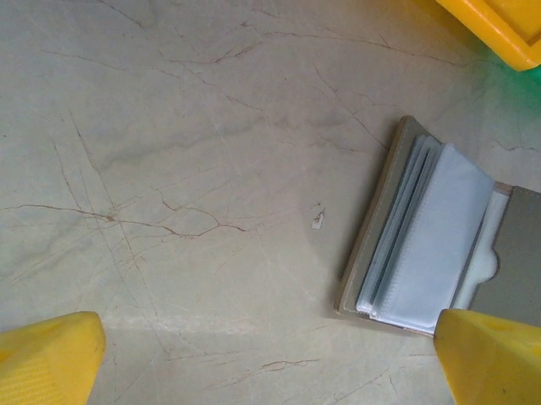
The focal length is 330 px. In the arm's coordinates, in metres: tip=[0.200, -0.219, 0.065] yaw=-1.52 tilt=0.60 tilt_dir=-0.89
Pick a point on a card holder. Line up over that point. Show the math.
Card holder: at (431, 245)
Going straight down, the gripper lands at: (209, 278)
Error right in the picture ≈ 0.114 m
Error up in the picture ≈ 0.004 m
Picture right, in the arm's axes = (cos(yaw), sin(yaw)) = (cos(-1.52), sin(-1.52)) = (0.051, -0.999)
Picture up, in the arm's axes = (-sin(yaw), cos(yaw)) = (0.999, 0.051)
Move = error right × picture right + error up × picture up = 0.114 × (0.051, -0.999) + 0.004 × (0.999, 0.051) = (0.010, -0.114) m
New position = tip + move = (0.200, -0.219) + (0.010, -0.114) = (0.210, -0.333) m
Distance to move = √(0.010² + (-0.114)²) = 0.114 m
Lined up already (within 0.02 m)? 0.114 ≥ 0.02, so no
